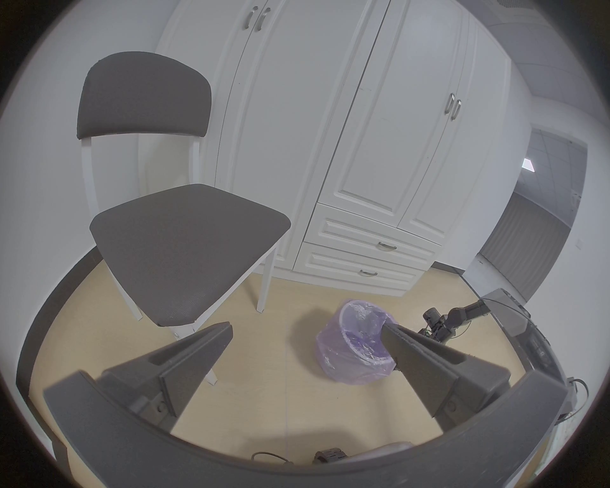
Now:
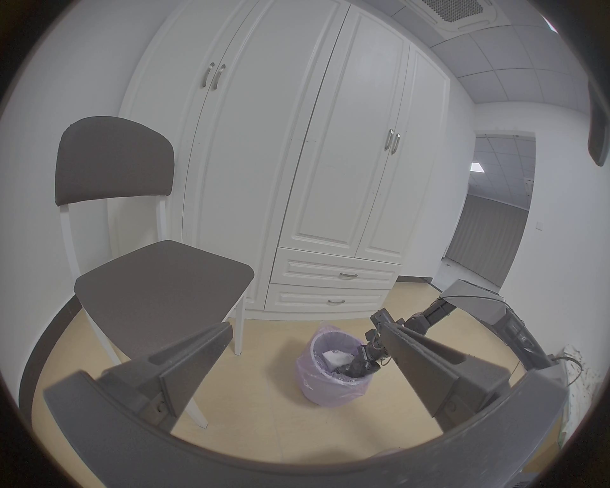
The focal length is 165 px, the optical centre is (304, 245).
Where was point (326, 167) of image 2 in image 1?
[380, 120]
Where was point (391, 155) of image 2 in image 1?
[451, 121]
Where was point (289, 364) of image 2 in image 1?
[311, 330]
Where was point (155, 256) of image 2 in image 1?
[183, 196]
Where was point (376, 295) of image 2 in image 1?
[410, 274]
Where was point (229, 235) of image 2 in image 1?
[266, 184]
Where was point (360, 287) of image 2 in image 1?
[396, 262]
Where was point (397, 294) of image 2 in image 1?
[429, 279]
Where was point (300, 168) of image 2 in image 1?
[352, 117]
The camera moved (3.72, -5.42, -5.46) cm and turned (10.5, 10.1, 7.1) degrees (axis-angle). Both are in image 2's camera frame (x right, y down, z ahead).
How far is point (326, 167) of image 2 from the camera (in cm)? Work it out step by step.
Same point in image 1: (380, 120)
Lens distortion: too large to triangulate
Estimated depth ≈ 62.6 cm
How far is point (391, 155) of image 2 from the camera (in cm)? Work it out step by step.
Same point in image 1: (451, 121)
Lens distortion: too large to triangulate
Estimated depth ≈ 67.3 cm
